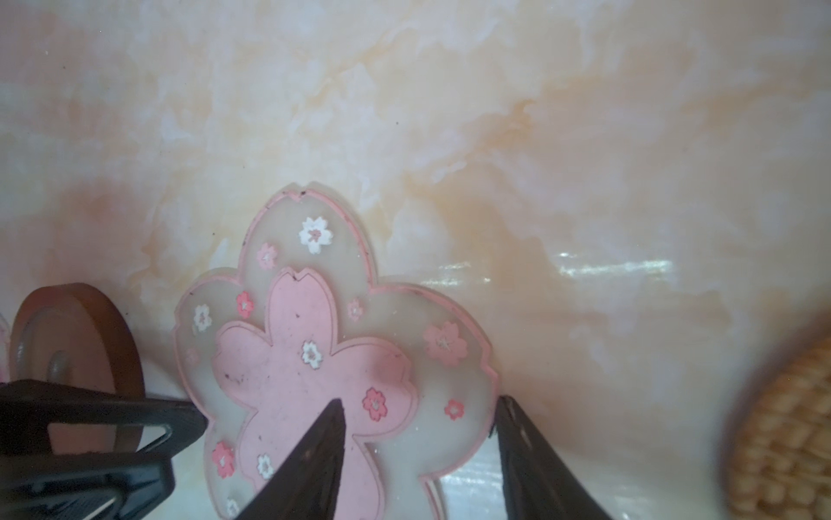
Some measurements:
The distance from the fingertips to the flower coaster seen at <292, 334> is 0.062 metres.
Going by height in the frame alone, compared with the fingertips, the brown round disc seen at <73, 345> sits higher.
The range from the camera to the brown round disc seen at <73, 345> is 0.143 metres.
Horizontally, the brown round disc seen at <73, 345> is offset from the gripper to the left.
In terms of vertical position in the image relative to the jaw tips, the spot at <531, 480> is further down.
